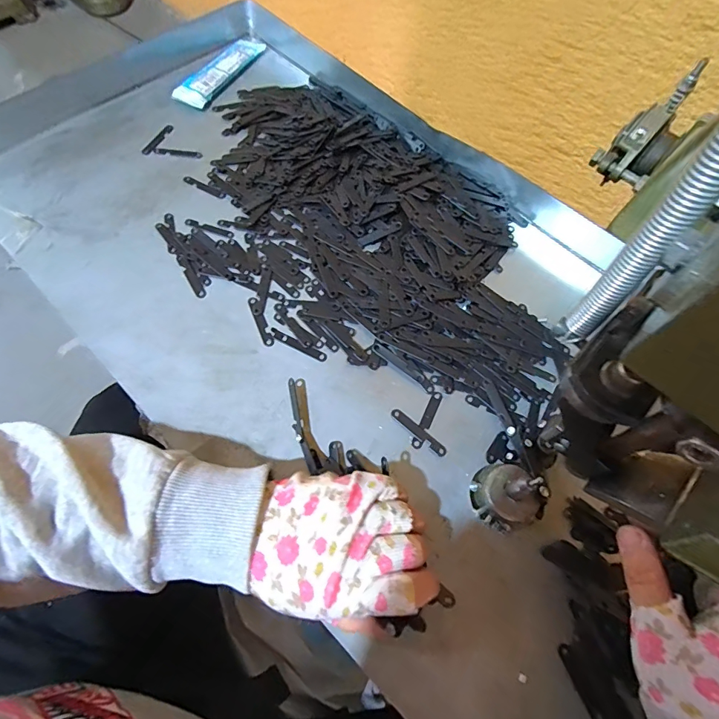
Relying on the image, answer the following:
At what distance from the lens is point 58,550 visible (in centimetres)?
22.6

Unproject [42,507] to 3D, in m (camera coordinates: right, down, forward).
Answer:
(-0.173, 0.081, 0.230)

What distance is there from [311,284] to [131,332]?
16.0 cm

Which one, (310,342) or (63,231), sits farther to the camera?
(63,231)

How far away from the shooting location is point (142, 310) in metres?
0.372

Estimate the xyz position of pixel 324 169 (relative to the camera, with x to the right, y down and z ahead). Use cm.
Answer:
(-3.7, -19.9, 44.3)

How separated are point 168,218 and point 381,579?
380 mm

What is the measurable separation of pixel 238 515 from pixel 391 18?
147.2 centimetres

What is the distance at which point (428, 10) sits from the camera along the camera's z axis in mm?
1142

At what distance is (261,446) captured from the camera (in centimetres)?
32.5

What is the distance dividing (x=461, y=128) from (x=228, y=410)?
51.51 inches

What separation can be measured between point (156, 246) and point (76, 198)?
11.0 cm

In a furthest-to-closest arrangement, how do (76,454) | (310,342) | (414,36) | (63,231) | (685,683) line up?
(414,36) → (63,231) → (310,342) → (76,454) → (685,683)

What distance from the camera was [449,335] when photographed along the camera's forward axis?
371 millimetres

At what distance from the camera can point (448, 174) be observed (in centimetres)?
44.1

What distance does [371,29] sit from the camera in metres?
1.287

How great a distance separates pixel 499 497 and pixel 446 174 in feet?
1.063

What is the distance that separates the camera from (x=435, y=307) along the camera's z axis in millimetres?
377

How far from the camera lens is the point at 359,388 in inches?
13.82

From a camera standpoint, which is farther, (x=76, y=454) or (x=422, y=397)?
(x=422, y=397)

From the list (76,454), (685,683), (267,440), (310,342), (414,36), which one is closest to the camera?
(685,683)

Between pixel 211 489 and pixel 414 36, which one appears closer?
pixel 211 489

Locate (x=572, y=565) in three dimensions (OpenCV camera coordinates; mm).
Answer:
(151, 146, 299)
